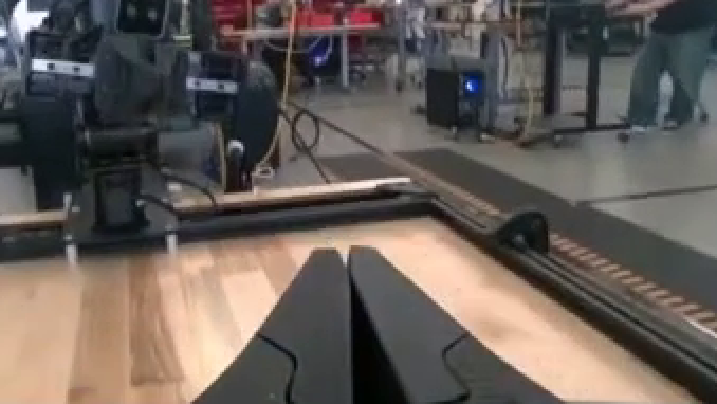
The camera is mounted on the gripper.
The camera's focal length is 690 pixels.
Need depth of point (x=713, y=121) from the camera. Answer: ~5.86 meters
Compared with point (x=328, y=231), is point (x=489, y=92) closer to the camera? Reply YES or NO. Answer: NO
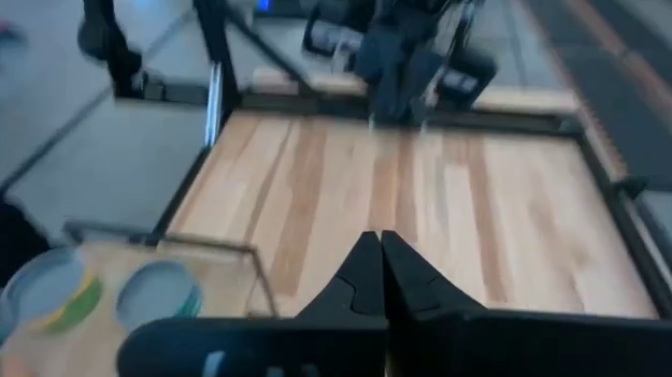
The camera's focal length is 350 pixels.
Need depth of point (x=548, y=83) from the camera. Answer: ~2.62 meters
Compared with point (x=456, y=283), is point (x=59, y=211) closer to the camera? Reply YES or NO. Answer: NO
